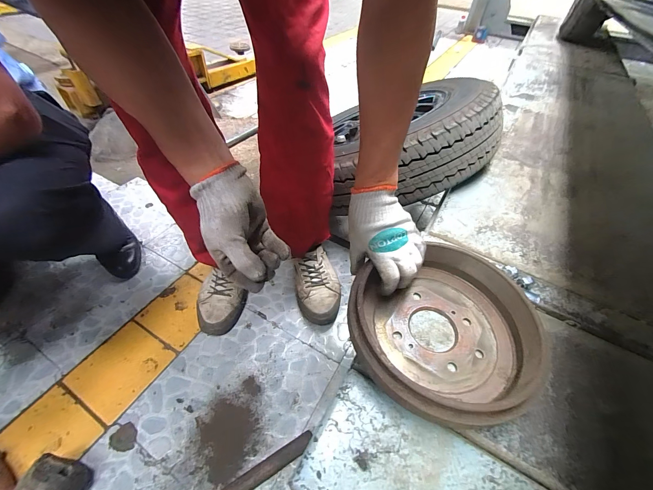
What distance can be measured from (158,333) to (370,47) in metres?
0.657

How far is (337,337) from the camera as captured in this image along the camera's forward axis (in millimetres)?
638

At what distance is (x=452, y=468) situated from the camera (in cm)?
31.6

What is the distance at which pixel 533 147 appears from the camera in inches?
32.82

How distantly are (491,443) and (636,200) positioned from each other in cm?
74.3

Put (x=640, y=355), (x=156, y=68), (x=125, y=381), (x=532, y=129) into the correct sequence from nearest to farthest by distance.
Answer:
1. (x=156, y=68)
2. (x=640, y=355)
3. (x=125, y=381)
4. (x=532, y=129)

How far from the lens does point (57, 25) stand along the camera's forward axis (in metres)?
0.269

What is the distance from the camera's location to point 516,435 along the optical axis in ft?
1.114

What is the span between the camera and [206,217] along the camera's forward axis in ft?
1.124

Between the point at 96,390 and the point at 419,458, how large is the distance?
1.906ft

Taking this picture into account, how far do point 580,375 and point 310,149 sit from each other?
52.1 cm

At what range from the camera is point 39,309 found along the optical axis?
2.058 ft

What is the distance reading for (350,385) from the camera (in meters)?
0.371

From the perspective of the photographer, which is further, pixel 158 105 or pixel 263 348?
pixel 263 348

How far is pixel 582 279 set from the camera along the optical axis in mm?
511

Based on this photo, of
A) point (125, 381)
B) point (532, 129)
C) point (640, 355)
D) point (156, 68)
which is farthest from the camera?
point (532, 129)

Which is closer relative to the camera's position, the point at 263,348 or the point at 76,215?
the point at 76,215

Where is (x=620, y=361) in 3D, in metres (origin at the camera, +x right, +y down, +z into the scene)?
(0.423, 0.168, 0.408)

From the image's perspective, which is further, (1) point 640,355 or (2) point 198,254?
(2) point 198,254

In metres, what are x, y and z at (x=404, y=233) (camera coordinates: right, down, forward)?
(0.116, -0.016, 0.418)

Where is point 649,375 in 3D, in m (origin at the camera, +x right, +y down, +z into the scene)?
(0.446, 0.181, 0.390)

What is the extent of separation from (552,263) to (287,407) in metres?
0.567

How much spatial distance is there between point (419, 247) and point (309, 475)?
320 mm
